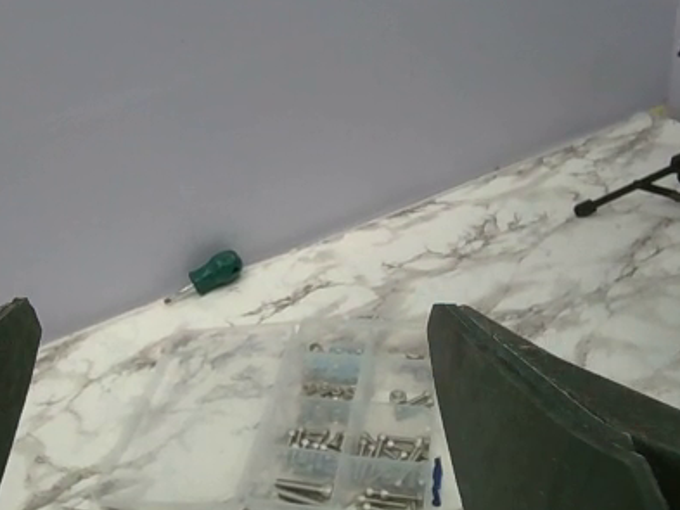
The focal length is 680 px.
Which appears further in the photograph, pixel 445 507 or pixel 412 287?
pixel 412 287

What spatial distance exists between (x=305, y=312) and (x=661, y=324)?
1.083ft

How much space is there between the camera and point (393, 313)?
69.1cm

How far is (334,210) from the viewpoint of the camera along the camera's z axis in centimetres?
81.2

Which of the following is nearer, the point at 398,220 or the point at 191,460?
the point at 191,460

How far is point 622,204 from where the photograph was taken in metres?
0.79

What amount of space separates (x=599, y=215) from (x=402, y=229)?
8.48 inches

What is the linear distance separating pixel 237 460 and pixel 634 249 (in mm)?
453

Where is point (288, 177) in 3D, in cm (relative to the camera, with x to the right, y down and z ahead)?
(-5.9, -8.7, 75.9)

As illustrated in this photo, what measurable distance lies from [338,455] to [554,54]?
566 mm

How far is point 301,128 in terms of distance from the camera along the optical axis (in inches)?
29.00

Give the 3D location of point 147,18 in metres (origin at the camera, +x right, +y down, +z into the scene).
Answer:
(-0.178, -0.220, 0.606)

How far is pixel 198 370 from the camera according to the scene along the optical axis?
657 millimetres

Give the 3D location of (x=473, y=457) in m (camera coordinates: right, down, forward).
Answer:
(0.023, 0.036, 0.124)

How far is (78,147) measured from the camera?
63.6 cm

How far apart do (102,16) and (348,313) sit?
37.1cm

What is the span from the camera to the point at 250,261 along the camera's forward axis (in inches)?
31.19

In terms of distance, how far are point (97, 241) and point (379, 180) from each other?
13.21 inches

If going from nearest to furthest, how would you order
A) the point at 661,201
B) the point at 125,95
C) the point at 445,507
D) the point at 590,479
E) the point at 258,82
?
the point at 590,479 → the point at 445,507 → the point at 125,95 → the point at 258,82 → the point at 661,201

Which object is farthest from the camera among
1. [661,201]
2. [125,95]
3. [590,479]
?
[661,201]

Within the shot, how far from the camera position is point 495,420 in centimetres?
11.2

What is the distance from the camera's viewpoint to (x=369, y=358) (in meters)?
0.64

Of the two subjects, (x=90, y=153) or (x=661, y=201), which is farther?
(x=661, y=201)
